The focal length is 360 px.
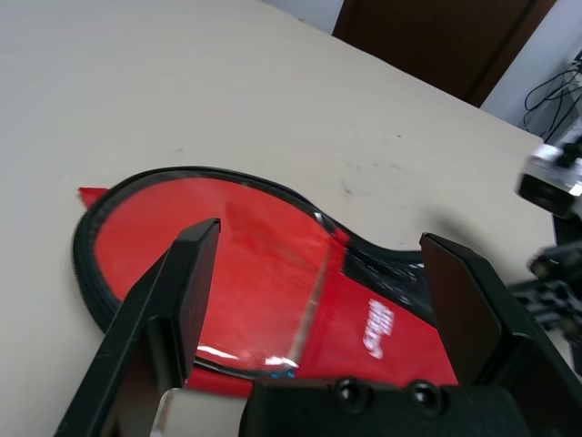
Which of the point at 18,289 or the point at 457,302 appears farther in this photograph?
the point at 18,289

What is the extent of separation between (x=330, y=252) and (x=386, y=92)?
396mm

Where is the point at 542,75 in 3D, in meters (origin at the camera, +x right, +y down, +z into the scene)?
(1.141, -0.660, 1.620)

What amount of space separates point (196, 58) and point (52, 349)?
380 millimetres

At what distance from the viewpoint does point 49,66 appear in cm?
33.7

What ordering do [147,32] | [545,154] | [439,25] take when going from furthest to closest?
[439,25] → [147,32] → [545,154]

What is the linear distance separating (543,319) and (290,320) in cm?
16.9

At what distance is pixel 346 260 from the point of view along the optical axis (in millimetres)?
264

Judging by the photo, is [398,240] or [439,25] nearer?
[398,240]

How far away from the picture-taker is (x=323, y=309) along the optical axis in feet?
0.735

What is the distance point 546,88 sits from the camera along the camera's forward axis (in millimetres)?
1633

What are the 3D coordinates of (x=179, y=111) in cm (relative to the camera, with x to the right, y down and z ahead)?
(-11.0, -10.8, 35.5)

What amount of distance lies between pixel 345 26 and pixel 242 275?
1.839m

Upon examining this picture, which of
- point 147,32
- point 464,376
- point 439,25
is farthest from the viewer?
point 439,25

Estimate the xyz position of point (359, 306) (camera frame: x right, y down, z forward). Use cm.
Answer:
(4.4, 5.5, 22.9)

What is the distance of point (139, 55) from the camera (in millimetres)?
408

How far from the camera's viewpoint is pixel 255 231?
0.257m

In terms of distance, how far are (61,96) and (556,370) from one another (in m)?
0.377

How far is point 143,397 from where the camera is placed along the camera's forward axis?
0.074m

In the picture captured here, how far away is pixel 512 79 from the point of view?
1679 millimetres

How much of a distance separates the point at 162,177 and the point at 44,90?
15.4cm

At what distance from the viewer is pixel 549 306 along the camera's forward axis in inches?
9.25

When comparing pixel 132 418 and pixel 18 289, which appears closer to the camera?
pixel 132 418
